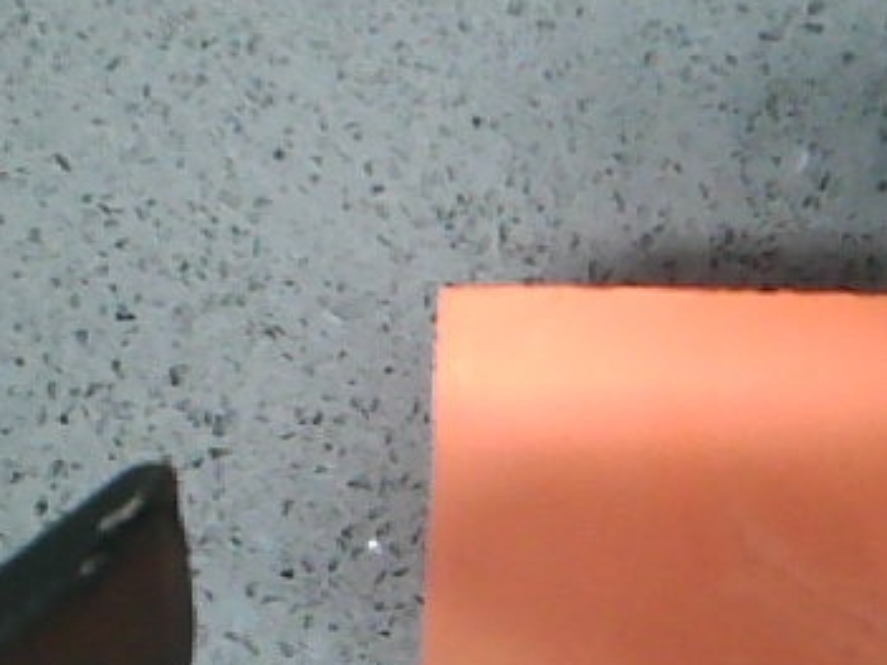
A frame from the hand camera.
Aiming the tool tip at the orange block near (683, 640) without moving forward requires 0.8 cm right and 2.5 cm down.
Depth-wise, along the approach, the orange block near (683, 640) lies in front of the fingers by 1.8 cm.
